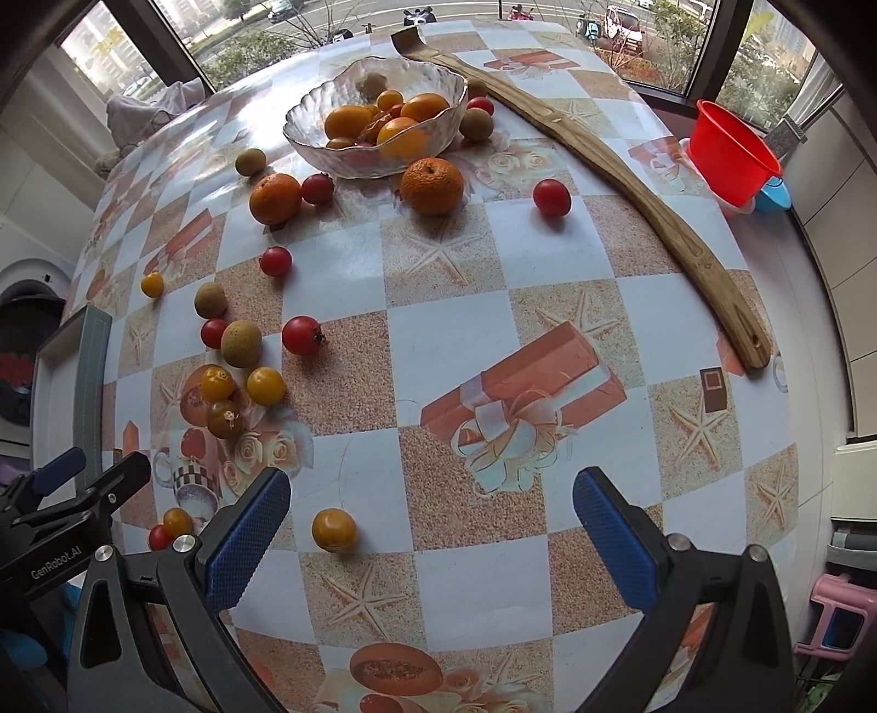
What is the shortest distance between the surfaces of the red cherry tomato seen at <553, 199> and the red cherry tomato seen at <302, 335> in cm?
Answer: 14
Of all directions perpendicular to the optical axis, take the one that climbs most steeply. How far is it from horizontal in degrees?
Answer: 17
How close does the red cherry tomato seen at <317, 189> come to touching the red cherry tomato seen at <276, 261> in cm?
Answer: 4
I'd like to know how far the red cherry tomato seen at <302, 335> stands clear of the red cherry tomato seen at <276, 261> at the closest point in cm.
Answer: 4
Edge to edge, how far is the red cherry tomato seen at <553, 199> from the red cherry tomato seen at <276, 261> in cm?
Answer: 15
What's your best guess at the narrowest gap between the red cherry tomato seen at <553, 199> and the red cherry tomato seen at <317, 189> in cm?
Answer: 13
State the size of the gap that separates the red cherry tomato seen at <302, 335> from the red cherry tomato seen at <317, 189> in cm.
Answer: 9
